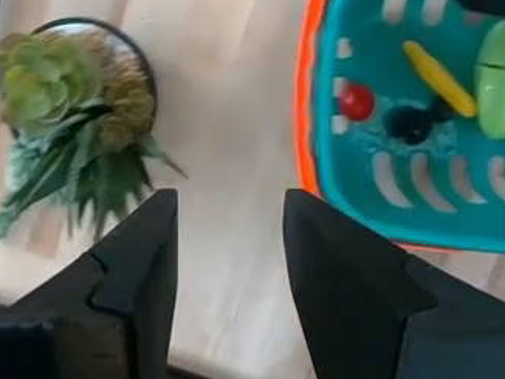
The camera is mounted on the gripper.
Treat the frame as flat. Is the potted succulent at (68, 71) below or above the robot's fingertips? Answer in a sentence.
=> The potted succulent at (68, 71) appears above the robot's fingertips in the frame.
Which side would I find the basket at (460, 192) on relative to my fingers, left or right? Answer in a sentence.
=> The lateral correction needed for the basket at (460, 192) is to the right.
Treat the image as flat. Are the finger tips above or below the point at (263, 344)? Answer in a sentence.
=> The finger tips appear above the point at (263, 344) in the image.
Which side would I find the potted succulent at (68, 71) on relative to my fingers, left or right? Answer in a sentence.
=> The lateral correction needed for the potted succulent at (68, 71) is to the left.
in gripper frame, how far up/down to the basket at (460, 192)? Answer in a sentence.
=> For the arm to point straight at the basket at (460, 192), its up/down shift in the end effector's frame is 4.0 in down.
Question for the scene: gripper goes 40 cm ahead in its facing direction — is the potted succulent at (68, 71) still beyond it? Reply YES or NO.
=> NO
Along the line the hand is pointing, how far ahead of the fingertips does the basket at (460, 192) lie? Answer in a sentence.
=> In the pointing direction, the distance still to close between the jaws and the basket at (460, 192) is 8.2 in.
